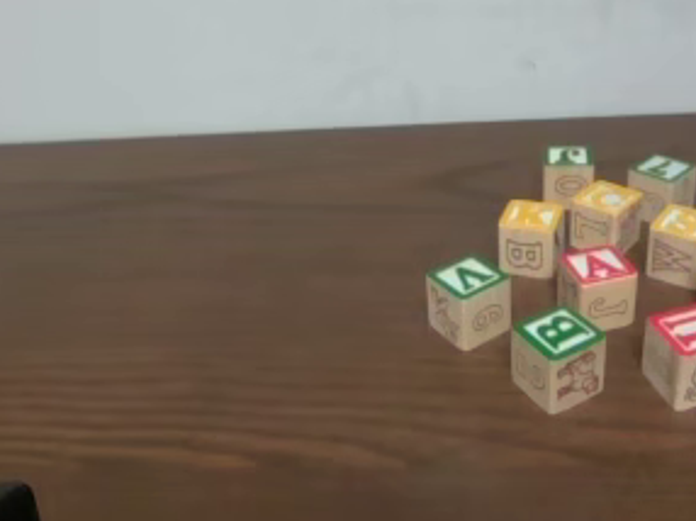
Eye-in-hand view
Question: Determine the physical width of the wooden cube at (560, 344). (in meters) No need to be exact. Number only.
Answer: 0.04

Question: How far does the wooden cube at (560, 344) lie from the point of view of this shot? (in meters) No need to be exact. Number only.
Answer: 0.33

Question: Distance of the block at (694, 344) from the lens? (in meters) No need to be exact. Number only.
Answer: 0.32

